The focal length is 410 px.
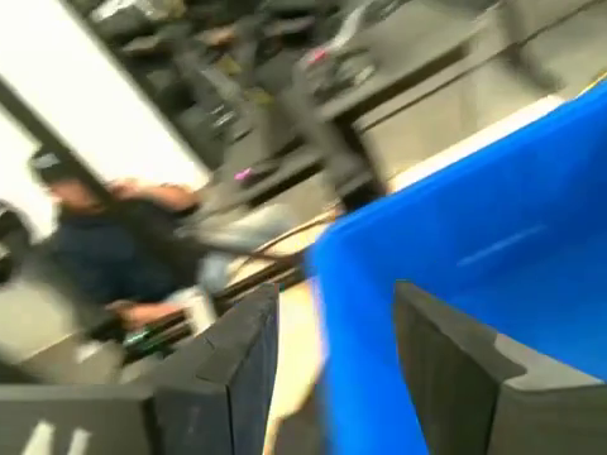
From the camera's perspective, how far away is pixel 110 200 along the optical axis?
0.684m

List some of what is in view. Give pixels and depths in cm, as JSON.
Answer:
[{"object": "person", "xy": [105, 253], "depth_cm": 141.3}]

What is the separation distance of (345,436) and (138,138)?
11.781 ft

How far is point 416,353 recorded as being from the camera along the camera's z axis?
0.089 m

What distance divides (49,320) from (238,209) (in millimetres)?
2563

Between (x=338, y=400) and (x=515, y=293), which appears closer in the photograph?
(x=338, y=400)

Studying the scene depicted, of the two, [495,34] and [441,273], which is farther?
[495,34]

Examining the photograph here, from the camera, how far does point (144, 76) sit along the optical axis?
133.73 inches

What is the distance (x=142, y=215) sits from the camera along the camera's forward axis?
2.348 feet

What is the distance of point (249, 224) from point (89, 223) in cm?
67.5

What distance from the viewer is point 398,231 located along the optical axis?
523mm

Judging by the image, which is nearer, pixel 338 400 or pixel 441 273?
pixel 338 400

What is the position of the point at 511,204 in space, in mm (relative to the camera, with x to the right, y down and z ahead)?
(257, -29, 507)

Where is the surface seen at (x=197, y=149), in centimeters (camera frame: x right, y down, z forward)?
(-96.4, -71.1, 375.9)

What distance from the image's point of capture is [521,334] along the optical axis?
20.01 inches

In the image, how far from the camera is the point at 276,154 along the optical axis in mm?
1128

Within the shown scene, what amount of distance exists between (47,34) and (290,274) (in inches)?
128.78

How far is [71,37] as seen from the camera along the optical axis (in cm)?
310.7
